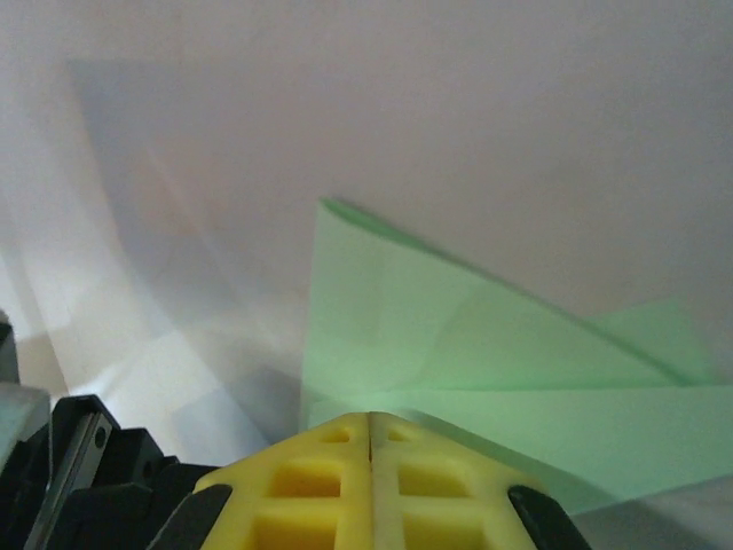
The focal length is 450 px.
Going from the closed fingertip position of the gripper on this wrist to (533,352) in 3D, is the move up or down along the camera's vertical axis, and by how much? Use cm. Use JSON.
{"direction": "up", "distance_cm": 2.0}

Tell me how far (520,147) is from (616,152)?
0.045 ft

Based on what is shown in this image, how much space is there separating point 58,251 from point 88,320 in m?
0.063

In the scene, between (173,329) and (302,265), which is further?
(173,329)

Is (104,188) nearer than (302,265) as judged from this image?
No

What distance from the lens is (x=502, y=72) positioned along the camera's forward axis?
68 millimetres

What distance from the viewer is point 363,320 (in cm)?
10.8

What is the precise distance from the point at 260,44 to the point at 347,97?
0.032 meters

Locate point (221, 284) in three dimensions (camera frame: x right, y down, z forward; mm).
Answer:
(-50, 3, 159)

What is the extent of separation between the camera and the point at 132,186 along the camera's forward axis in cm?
19.4

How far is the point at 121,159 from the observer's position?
0.194 metres

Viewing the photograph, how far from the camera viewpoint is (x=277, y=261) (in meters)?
0.128

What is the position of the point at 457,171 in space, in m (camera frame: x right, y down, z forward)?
(0.016, -0.018, 0.078)

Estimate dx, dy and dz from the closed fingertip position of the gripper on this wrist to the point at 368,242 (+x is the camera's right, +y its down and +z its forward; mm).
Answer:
(0, -41, 6)

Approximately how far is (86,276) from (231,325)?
21.0cm

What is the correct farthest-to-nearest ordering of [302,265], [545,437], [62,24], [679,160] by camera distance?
1. [62,24]
2. [302,265]
3. [545,437]
4. [679,160]

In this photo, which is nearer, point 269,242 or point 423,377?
point 423,377

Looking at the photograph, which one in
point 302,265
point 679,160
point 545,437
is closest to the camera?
point 679,160

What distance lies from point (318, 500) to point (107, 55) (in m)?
0.187

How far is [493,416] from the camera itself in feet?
0.290

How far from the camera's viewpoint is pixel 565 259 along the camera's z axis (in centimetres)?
6.9

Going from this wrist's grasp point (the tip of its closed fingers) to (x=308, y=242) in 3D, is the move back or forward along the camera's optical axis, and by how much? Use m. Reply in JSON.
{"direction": "forward", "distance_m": 0.021}

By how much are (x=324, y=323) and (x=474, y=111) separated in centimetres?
6.8

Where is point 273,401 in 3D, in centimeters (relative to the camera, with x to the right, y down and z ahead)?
(-3.2, 4.4, 15.6)

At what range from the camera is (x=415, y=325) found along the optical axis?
0.317 feet

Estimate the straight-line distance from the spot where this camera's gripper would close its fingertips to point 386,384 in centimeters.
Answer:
1.7

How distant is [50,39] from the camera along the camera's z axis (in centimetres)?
21.8
